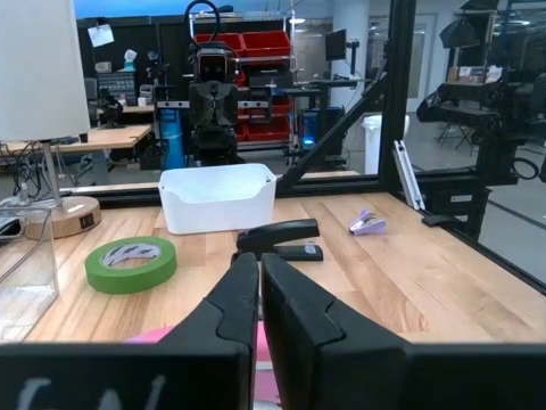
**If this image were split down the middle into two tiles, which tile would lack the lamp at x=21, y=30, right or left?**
right

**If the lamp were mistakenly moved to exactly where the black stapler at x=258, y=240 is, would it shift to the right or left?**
right

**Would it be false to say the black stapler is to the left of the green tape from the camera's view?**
yes

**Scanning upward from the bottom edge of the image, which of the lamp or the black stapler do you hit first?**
the black stapler

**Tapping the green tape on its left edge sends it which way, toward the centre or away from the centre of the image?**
toward the centre

